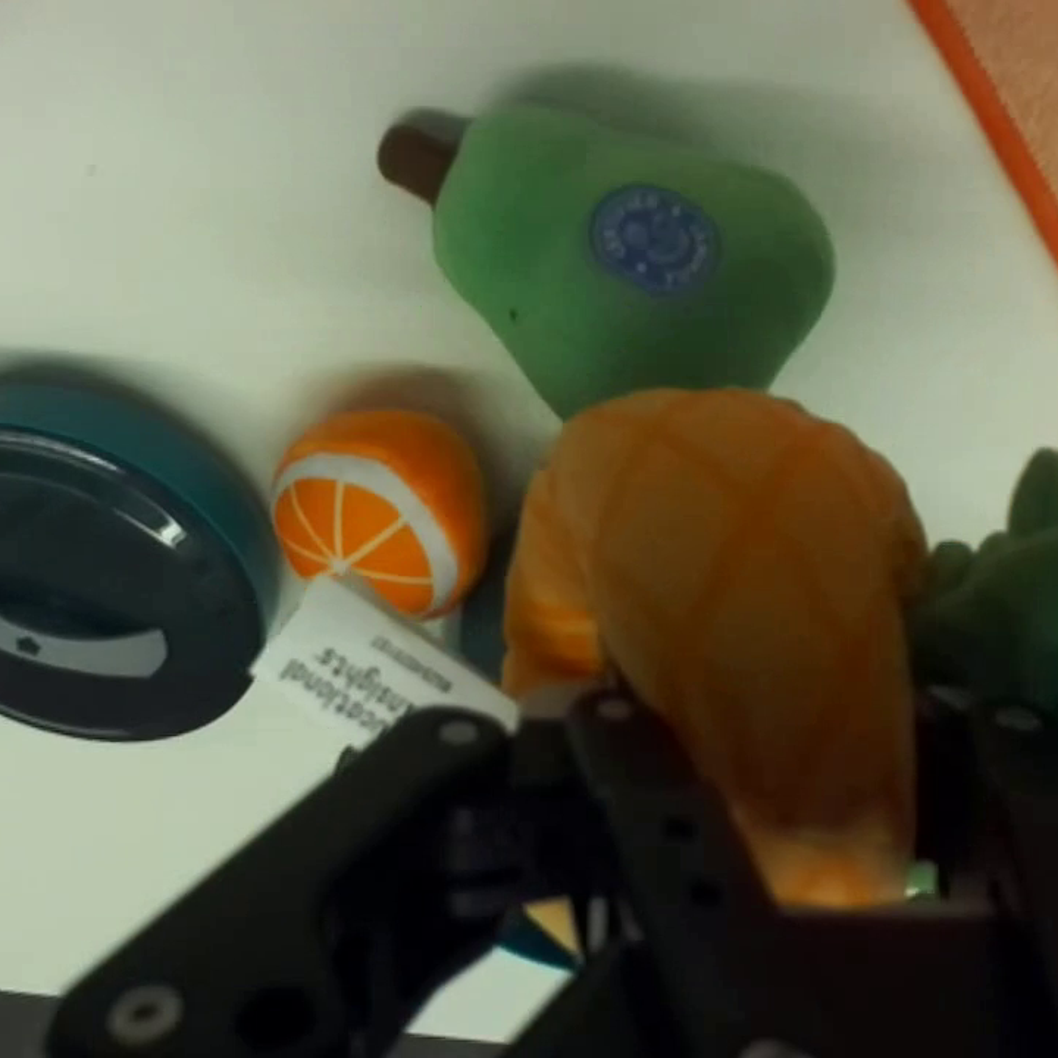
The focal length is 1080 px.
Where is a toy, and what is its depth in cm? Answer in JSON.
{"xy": [632, 252], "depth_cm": 19.2}
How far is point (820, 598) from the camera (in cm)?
13.2
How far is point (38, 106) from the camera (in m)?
0.24
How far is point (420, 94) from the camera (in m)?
0.23
